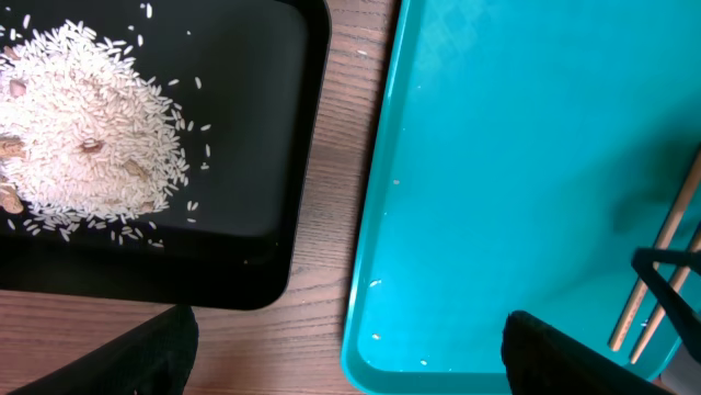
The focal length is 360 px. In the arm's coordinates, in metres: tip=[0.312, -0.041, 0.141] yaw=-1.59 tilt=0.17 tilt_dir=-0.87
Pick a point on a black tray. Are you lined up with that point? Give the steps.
Black tray: pixel (252, 165)
Where the gripper would land: (321, 173)
Gap right in the picture ≈ -0.044 m
Gap up in the picture ≈ 0.007 m
Picture right, in the arm's axes = (cos(yaw), sin(yaw)) = (cos(-1.59), sin(-1.59)) = (-0.019, -1.000)
Picture up, in the arm's axes = (-sin(yaw), cos(yaw)) = (1.000, -0.019)
Move = gap right × picture right + gap up × picture up = -0.044 × (-0.019, -1.000) + 0.007 × (1.000, -0.019) = (0.008, 0.044) m
Goal = tip + move = (0.312, -0.041) + (0.008, 0.044) = (0.320, 0.003) m
Distance to move = √(0.008² + 0.044²) = 0.045 m
Lined up (within 0.02 m)? 0.045 ≥ 0.02, so no
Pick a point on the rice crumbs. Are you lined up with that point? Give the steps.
Rice crumbs: pixel (89, 131)
Where the gripper would land: (321, 173)
Gap right in the picture ≈ -0.130 m
Gap up in the picture ≈ 0.031 m
Picture right, in the arm's axes = (cos(yaw), sin(yaw)) = (cos(-1.59), sin(-1.59)) = (-0.019, -1.000)
Picture up, in the arm's axes = (-sin(yaw), cos(yaw)) = (1.000, -0.019)
Move = gap right × picture right + gap up × picture up = -0.130 × (-0.019, -1.000) + 0.031 × (1.000, -0.019) = (0.033, 0.129) m
Goal = tip + move = (0.312, -0.041) + (0.033, 0.129) = (0.345, 0.088) m
Distance to move = √(0.033² + 0.129²) = 0.133 m
Lined up (within 0.02 m)? 0.133 ≥ 0.02, so no
